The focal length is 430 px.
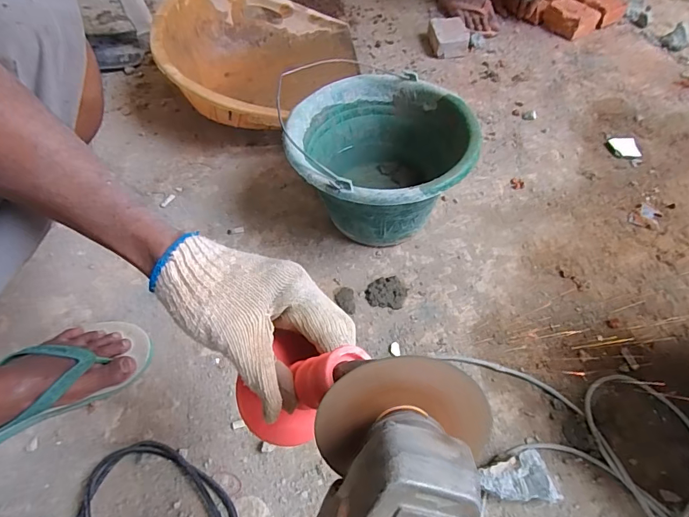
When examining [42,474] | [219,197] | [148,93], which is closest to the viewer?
[42,474]

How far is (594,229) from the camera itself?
2.258 ft

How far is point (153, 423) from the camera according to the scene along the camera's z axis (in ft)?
1.732

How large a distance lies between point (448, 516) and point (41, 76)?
1.256 feet

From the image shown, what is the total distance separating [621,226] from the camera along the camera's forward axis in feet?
2.264

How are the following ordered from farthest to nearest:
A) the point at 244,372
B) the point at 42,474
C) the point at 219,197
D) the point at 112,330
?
the point at 219,197, the point at 112,330, the point at 42,474, the point at 244,372

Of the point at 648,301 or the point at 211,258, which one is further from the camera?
the point at 648,301

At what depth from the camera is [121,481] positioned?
48.9cm

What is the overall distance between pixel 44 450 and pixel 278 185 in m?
0.498

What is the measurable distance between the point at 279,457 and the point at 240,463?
0.155 ft

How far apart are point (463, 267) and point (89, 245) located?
0.589 metres

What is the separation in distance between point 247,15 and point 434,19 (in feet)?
1.355

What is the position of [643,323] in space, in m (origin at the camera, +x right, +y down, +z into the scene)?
(0.417, 0.091, 0.595)

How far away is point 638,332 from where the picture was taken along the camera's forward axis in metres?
0.587

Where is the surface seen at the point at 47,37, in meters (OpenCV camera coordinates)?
(-0.214, -0.159, 0.307)

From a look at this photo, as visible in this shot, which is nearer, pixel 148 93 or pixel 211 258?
pixel 211 258

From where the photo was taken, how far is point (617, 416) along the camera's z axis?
527 mm

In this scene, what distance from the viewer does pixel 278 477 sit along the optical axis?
0.499 metres

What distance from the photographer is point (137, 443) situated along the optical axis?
50.7 cm

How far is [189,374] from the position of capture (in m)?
0.567

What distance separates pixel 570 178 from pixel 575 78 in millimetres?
280

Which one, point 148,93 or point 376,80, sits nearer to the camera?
point 376,80

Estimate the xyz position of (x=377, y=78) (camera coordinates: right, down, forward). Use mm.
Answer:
(50, -273, 646)
